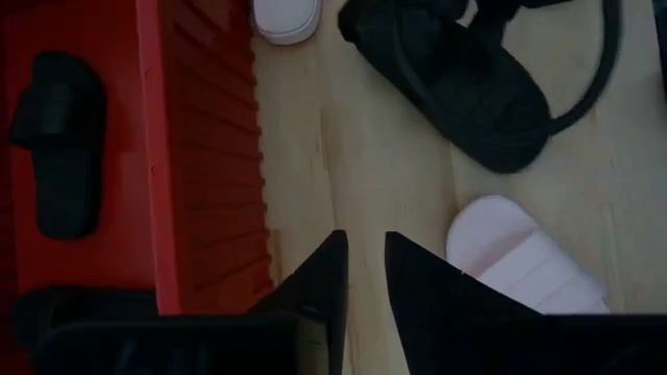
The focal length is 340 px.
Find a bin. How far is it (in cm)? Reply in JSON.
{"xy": [177, 244], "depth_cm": 23.0}
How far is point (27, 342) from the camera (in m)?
0.449
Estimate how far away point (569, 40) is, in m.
0.336
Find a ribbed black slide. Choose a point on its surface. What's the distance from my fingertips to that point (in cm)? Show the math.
Where the fingertips would meet: at (367, 249), depth ≈ 11.0 cm
Ribbed black slide: at (58, 124), depth ≈ 41.7 cm
Forward = object depth - fingertip depth = 41.7 - 11.0 = 30.7 cm
Right of the fingertips ≈ -35.7 cm
Down from the fingertips ≈ -10.2 cm
Straight-line distance = sqrt(forward^2 + right^2 + down^2) = sqrt(30.7^2 + (-35.7)^2 + (-10.2)^2) = 48.2 cm
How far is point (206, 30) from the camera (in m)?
0.303
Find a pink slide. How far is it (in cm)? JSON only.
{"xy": [557, 282], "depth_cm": 29.8}
